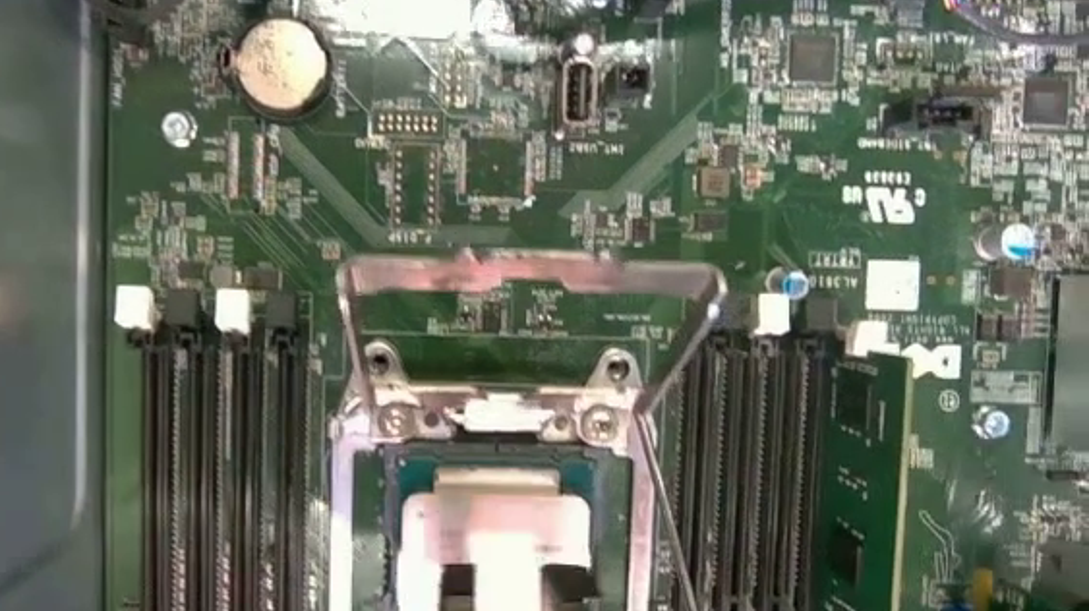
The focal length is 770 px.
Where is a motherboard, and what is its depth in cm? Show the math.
Position in the image: (871, 163)
Edges: (107, 336), (1059, 336)
Size in pixels = 1059 − 107 = 952 px
Physical size ≈ 22.8 cm
Distance from the camera = focal length × physical size ÷ size in pixels = 770 × 22.8 ÷ 952 = 18.4 cm
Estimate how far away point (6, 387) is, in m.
0.14
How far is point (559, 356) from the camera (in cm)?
18.1
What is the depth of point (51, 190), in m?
0.16
